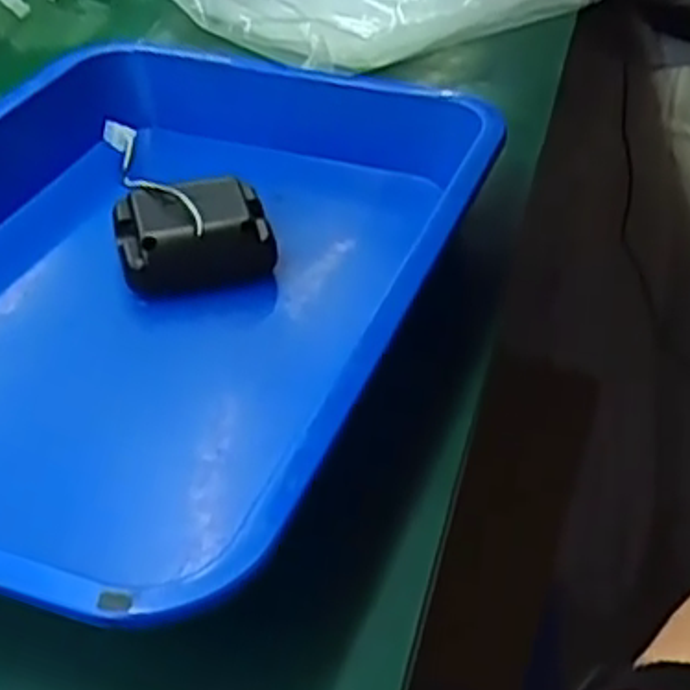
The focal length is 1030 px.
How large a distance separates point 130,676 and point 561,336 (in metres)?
0.82

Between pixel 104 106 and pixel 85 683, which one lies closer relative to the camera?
pixel 85 683

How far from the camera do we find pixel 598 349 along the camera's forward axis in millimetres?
1100

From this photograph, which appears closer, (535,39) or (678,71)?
(535,39)

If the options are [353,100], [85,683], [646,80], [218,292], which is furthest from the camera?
[646,80]

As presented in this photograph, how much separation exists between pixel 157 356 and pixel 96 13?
58.2 cm

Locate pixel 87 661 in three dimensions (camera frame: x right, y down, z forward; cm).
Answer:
(-8.3, 10.3, 34.0)

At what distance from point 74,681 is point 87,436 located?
4.61 inches

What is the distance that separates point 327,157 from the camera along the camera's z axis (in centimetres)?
60.9

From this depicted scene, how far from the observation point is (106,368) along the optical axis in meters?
0.46

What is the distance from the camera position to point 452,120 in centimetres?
56.2

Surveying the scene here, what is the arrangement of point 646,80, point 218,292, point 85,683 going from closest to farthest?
point 85,683
point 218,292
point 646,80

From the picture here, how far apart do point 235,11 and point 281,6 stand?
3.4 cm

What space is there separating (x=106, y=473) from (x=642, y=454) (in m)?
0.87

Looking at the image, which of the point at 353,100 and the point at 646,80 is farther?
the point at 646,80

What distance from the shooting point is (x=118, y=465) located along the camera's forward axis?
16.23 inches

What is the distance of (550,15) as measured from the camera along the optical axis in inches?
30.08

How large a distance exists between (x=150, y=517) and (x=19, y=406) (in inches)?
3.51

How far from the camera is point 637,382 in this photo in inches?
44.09

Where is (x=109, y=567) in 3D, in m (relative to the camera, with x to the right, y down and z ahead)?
(-0.084, 0.080, 0.374)

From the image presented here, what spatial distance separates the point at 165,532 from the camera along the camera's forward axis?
0.38 m

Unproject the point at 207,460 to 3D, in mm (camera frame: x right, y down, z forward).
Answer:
(-54, 45, 408)

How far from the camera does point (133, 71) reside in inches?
24.30
